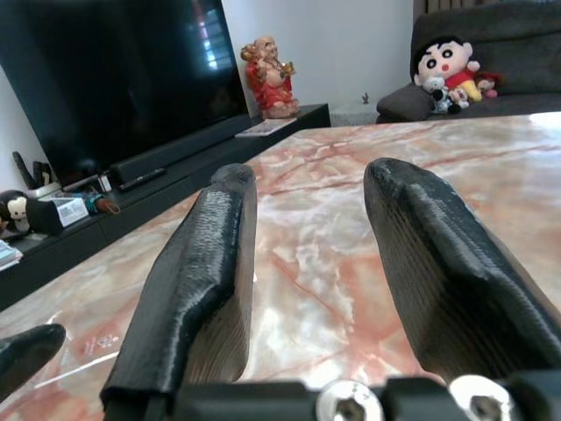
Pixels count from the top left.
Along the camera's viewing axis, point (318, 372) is 9.1 inches out.
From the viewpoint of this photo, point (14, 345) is 7.4 inches away.
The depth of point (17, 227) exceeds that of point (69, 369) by 32.6 inches.
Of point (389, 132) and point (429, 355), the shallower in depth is point (429, 355).
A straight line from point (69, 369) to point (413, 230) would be 12.6 inches long.
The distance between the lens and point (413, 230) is 2.6 inches.
